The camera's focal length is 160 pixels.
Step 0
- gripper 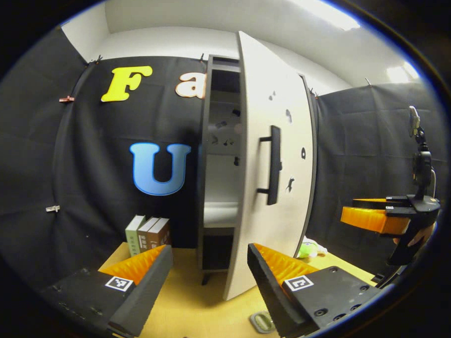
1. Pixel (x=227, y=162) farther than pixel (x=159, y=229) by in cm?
Just about 29.7 centimetres.
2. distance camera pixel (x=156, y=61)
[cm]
Pixel (x=156, y=61) sits about 75.5 centimetres away.
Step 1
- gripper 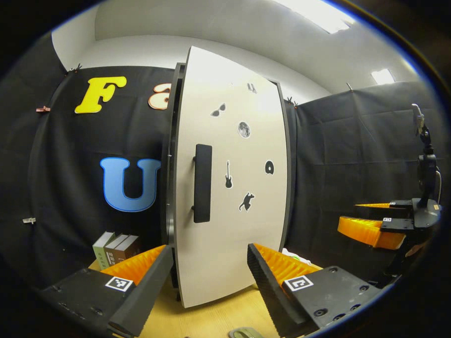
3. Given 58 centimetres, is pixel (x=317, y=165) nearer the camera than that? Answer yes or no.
No.
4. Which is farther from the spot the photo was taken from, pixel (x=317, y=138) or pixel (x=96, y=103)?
Pixel (x=317, y=138), by depth.
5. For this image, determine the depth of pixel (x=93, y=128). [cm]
Maybe 60.0 centimetres.
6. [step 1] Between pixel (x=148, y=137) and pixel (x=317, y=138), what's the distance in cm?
It's about 116.5 centimetres.
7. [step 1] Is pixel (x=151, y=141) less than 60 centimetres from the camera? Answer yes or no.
No.
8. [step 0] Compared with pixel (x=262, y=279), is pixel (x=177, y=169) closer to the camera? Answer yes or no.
No.
